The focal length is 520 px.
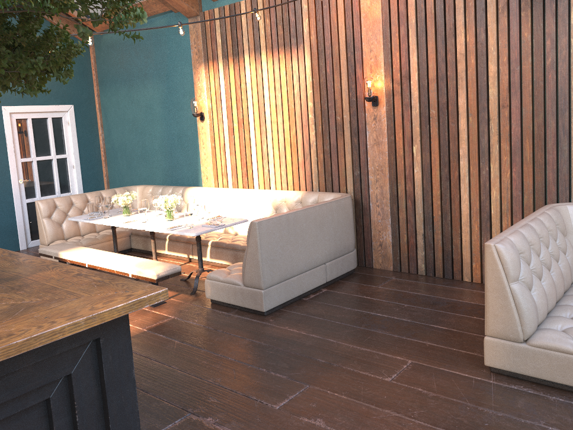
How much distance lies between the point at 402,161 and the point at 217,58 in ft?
9.77

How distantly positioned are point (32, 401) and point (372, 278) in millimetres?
3950

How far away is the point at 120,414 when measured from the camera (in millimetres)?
2334

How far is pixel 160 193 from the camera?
7.84 meters

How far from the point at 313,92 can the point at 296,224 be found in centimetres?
188

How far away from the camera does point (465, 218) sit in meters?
5.13

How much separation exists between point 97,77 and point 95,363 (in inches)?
299

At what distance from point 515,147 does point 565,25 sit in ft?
3.56

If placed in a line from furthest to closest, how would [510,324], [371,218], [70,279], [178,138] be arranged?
[178,138] → [371,218] → [510,324] → [70,279]

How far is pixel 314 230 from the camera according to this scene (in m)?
5.15

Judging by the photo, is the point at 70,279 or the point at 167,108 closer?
the point at 70,279

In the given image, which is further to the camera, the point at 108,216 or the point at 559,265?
the point at 108,216

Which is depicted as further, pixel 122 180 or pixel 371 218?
pixel 122 180

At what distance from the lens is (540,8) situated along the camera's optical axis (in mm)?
4369

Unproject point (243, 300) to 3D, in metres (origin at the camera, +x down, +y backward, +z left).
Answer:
(0.77, -4.78, 0.39)

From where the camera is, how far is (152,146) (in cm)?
819

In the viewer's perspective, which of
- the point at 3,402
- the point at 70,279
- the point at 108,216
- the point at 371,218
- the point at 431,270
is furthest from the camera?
the point at 108,216

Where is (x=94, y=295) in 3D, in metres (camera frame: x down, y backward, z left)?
(0.35, -2.29, 0.83)

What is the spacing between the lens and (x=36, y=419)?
217cm

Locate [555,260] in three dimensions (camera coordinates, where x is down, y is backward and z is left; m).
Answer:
(0.33, -3.85, -1.95)

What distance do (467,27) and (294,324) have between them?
3.12 meters

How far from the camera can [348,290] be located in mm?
5225

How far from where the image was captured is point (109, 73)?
8.58 metres
